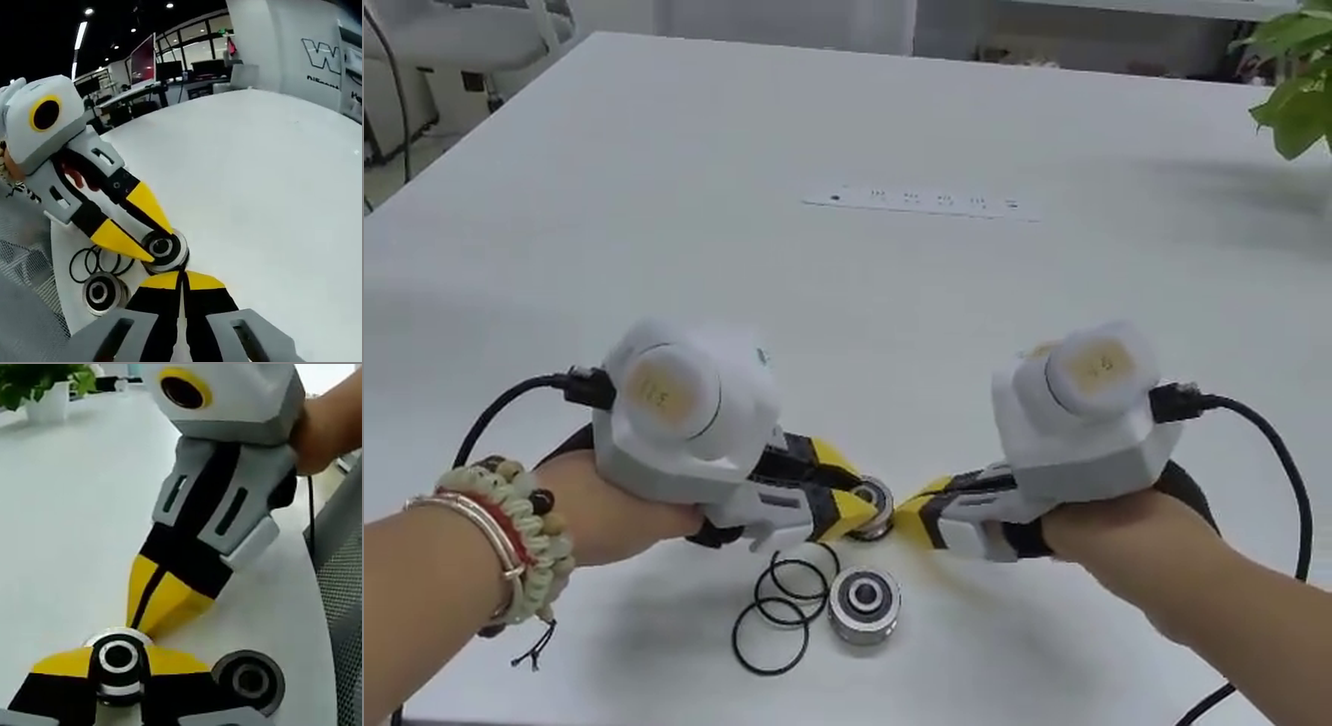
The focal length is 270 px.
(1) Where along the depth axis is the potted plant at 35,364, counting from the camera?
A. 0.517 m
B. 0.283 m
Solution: A
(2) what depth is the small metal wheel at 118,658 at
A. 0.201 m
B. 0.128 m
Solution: B
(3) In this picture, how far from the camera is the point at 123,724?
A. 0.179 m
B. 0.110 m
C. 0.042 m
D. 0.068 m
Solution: B
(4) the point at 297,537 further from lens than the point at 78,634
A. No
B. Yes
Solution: B
